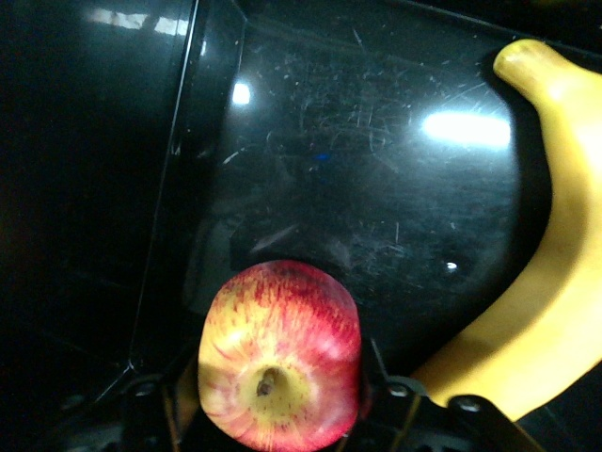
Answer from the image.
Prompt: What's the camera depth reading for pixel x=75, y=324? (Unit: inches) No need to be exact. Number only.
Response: 8

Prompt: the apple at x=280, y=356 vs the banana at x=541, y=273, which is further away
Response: banana

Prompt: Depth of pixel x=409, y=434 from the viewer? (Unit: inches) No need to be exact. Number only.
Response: 4

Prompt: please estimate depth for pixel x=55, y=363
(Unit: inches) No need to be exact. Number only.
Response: 8

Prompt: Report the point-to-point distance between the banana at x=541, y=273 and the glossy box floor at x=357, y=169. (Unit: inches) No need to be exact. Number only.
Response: 4

